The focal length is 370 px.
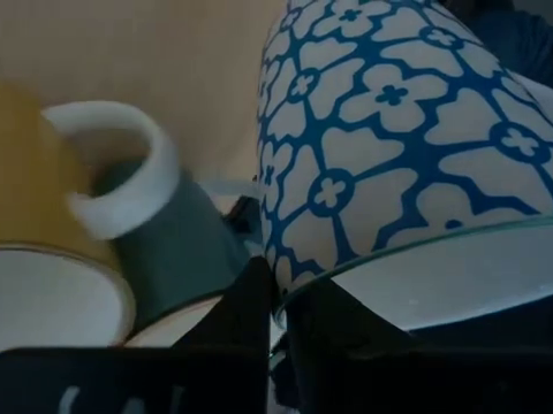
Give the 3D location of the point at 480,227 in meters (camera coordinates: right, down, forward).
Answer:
(0.036, 0.004, 0.068)

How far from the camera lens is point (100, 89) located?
0.639 ft

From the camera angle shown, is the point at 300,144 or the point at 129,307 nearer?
the point at 300,144

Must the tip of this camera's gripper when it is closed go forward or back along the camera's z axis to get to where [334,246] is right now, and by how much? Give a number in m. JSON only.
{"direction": "back", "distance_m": 0.033}

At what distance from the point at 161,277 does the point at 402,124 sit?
109mm

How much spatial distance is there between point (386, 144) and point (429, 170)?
11 mm

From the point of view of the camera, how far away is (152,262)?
152mm

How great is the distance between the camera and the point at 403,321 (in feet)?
0.452

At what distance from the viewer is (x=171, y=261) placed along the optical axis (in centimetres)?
15.3

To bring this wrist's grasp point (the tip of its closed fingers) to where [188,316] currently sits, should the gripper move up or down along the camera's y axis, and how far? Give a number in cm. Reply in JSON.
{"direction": "down", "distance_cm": 2.3}

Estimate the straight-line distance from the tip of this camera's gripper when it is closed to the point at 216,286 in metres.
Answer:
0.049

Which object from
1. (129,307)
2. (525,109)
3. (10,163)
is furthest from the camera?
(129,307)

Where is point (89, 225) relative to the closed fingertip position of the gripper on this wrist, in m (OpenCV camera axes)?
(-0.059, -0.014, 0.000)

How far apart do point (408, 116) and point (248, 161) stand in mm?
210

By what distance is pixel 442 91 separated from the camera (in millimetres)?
84

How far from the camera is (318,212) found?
0.270 feet

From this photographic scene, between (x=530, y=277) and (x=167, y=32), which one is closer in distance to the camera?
(x=530, y=277)

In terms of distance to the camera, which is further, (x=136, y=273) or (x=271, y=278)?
(x=136, y=273)

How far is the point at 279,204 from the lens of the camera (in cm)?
9.3

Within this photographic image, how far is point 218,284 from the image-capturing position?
0.492 feet

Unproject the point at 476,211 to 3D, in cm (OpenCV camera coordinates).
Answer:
(3.6, 0.1, 7.0)

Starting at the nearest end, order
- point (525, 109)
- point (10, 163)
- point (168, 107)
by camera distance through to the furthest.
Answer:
1. point (525, 109)
2. point (10, 163)
3. point (168, 107)

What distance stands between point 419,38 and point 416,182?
1.69 inches

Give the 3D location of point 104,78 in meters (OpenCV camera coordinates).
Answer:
(-0.092, -0.069, 0.192)

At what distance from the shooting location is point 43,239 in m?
0.094
